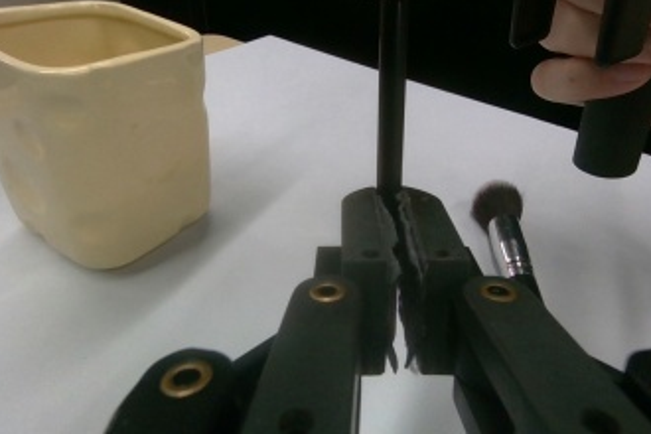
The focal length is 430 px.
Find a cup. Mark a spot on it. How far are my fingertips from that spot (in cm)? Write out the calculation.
Where the fingertips would meet: at (384, 226), depth ≈ 11.4 cm
Cup: at (81, 72), depth ≈ 15.7 cm
Ahead = object depth − fingertip depth = 15.7 − 11.4 = 4.3 cm
Right of the fingertips ≈ -10.8 cm
Down from the fingertips ≈ -5.4 cm
Distance = √(ahead² + right² + down²) = √(4.3² + (-10.8)² + (-5.4)²) = 12.8 cm
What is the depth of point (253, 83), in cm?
43.8
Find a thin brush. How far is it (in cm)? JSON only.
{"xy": [496, 204], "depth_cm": 28.6}
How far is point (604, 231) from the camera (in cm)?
31.4
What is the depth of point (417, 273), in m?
0.078
